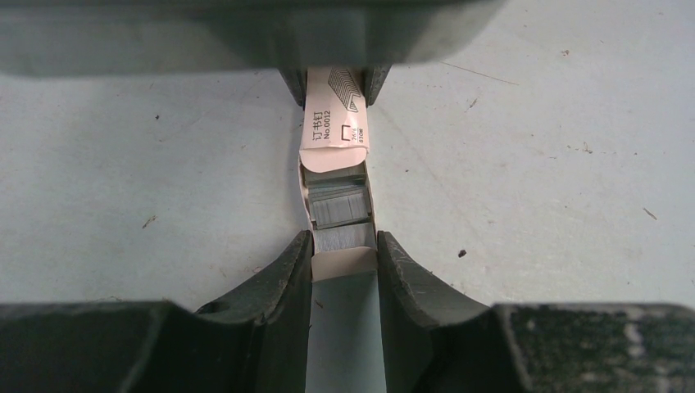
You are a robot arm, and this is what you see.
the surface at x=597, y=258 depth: 15.4 centimeters.
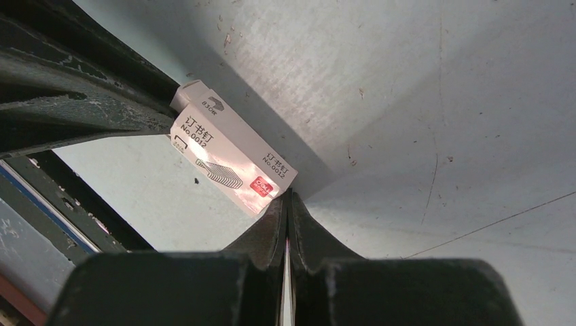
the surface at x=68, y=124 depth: 11.8 centimeters.
